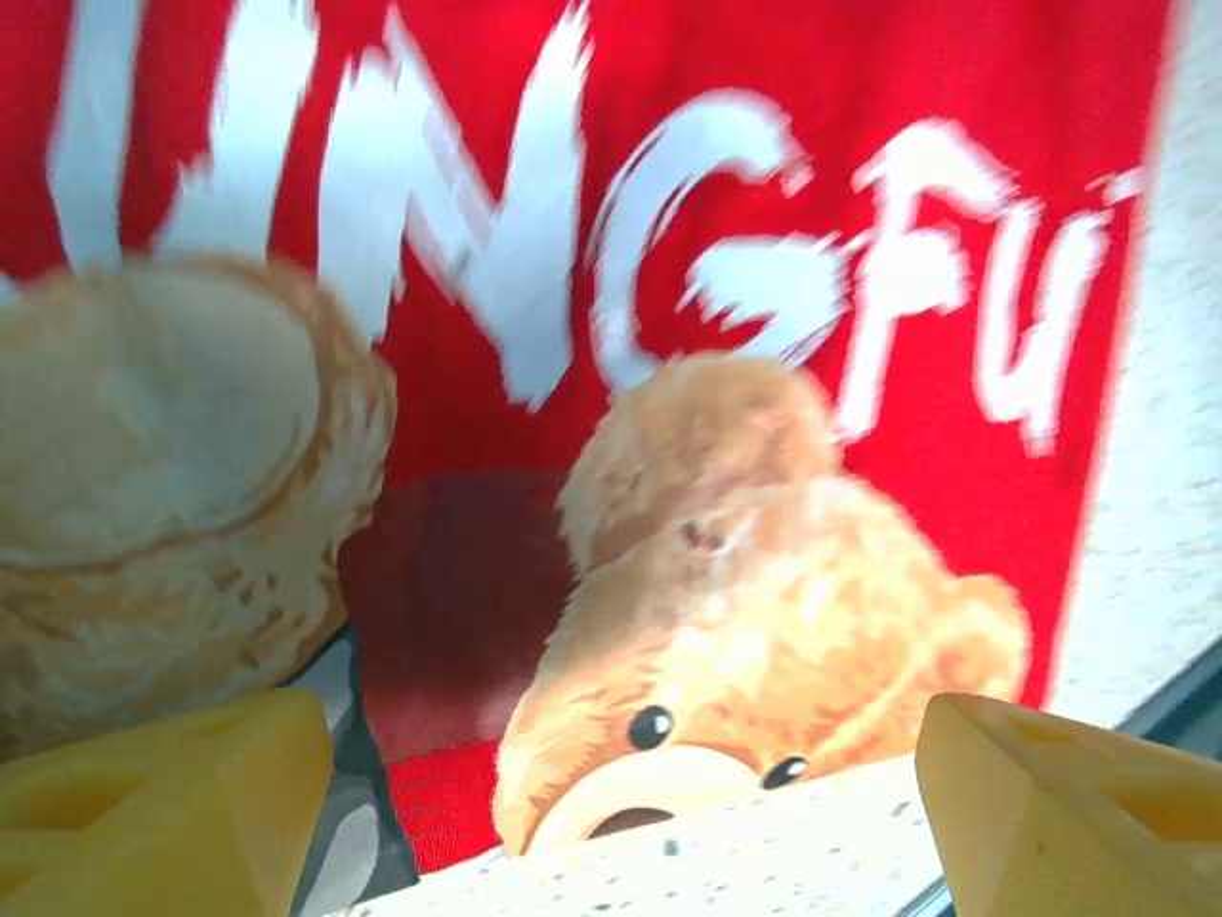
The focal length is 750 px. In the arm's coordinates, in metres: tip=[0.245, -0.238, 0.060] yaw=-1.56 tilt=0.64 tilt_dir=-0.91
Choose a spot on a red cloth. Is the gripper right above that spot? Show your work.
Red cloth: pixel (455, 581)
Spot straight below the gripper: (495, 630)
Offset right in the image ≈ -0.007 m
Offset up in the image ≈ 0.010 m
Image right, in the arm's axes = (cos(yaw), sin(yaw)) = (cos(-1.56), sin(-1.56)) = (0.011, -1.000)
Image up, in the arm's axes = (-sin(yaw), cos(yaw)) = (1.000, 0.011)
Move = offset right × image right + offset up × image up = -0.007 × (0.011, -1.000) + 0.010 × (1.000, 0.011) = (0.010, 0.007) m
Goal = tip + move = (0.245, -0.238) + (0.010, 0.007) = (0.255, -0.231) m
Distance to move = √(0.010² + 0.007²) = 0.012 m
Lined up (within 0.02 m)? 0.012 < 0.02, so yes
